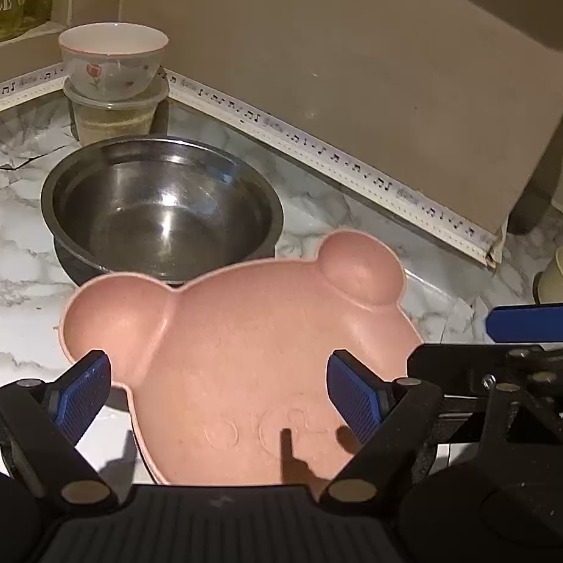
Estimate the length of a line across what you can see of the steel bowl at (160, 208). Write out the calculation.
Real span: about 19.1 cm
Opposite edges: (40, 209), (282, 212)
Span in pixels = sqrt((282 - 40)^2 + (212 - 209)^2) = 242 px
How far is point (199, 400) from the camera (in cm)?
26.3
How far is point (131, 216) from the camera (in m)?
0.413
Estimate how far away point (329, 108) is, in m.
0.417
